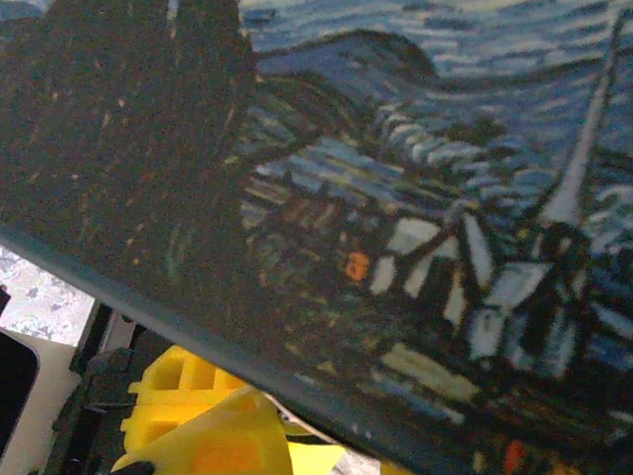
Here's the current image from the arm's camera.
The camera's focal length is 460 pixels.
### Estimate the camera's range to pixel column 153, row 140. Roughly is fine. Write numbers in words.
seven centimetres

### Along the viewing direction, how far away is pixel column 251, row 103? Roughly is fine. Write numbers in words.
six centimetres

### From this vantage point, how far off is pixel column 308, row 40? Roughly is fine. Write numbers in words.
six centimetres

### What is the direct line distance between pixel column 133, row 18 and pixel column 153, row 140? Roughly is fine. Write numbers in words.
two centimetres

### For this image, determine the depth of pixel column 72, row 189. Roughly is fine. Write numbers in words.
seven centimetres

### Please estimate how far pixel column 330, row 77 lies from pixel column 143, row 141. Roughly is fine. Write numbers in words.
three centimetres

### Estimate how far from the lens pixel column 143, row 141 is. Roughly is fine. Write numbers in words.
seven centimetres

